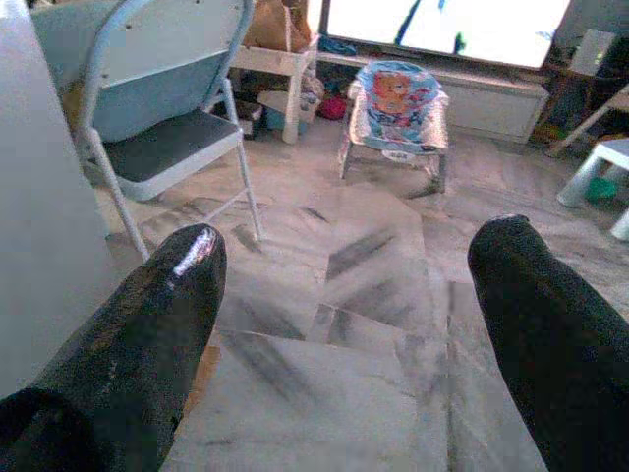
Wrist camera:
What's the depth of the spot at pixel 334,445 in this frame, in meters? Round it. about 0.84m
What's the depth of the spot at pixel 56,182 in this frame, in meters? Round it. about 0.55m
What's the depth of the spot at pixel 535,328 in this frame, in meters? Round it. about 0.07m
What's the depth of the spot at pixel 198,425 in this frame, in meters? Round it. about 0.84m
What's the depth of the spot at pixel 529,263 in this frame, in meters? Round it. about 0.08m
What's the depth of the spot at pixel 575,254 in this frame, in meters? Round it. about 1.45m
